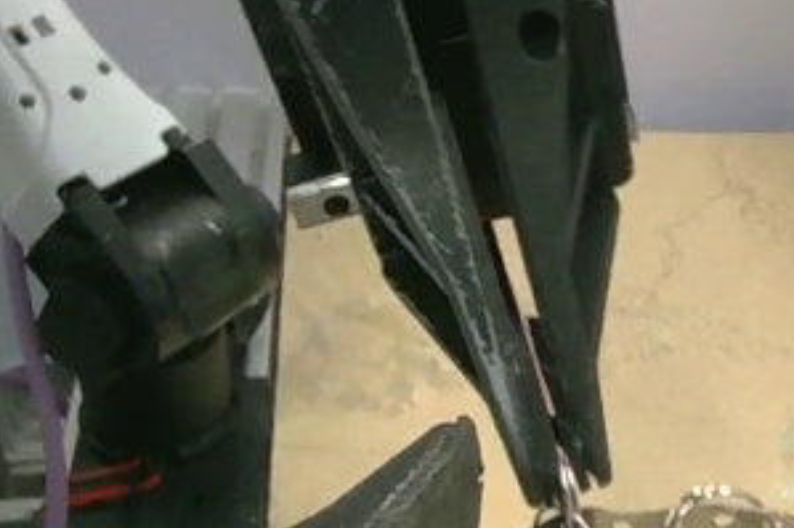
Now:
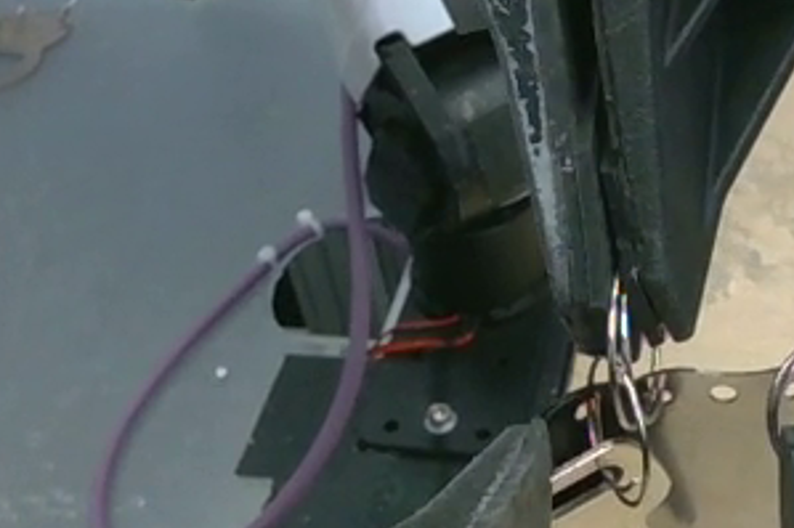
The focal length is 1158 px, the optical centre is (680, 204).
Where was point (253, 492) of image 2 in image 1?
out of view
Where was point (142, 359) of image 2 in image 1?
out of view
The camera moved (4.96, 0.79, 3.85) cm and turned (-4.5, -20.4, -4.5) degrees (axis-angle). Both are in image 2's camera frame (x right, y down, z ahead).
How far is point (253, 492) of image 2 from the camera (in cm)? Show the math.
Match in image 1: out of view, so can't triangulate
Depth ≈ 47.4 cm
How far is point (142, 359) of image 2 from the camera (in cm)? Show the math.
Match in image 1: out of view, so can't triangulate
Depth ≈ 52.8 cm
